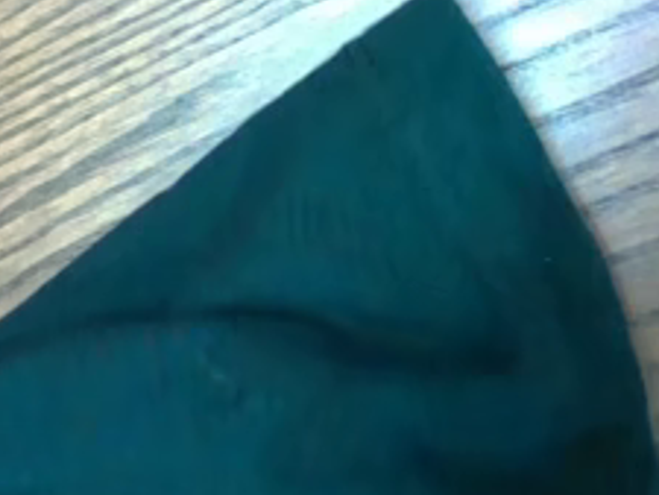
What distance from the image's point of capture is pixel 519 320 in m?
0.197

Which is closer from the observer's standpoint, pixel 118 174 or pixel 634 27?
pixel 634 27

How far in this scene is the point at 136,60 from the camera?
0.215 meters

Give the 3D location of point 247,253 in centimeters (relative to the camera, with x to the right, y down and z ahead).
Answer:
(-1.8, 0.1, 20.6)

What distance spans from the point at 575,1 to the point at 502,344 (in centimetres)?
6.5

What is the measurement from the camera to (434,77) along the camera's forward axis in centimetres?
19.9

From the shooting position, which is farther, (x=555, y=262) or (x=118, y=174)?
(x=118, y=174)

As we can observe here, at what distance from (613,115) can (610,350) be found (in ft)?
0.144

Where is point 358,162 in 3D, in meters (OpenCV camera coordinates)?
(0.005, -0.017, 0.200)

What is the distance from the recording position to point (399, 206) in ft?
0.652

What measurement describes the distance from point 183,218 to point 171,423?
4.6cm

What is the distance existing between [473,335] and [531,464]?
28mm

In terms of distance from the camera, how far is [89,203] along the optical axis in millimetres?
220

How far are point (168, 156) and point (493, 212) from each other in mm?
70

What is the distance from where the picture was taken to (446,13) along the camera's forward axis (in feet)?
0.652

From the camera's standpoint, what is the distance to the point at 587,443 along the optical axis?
0.197 meters

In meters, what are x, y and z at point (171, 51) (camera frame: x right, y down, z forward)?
(-0.035, -0.044, 0.213)

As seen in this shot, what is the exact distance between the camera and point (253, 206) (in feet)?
0.674

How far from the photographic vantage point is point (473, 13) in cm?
20.1

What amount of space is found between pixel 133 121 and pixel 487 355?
92 mm
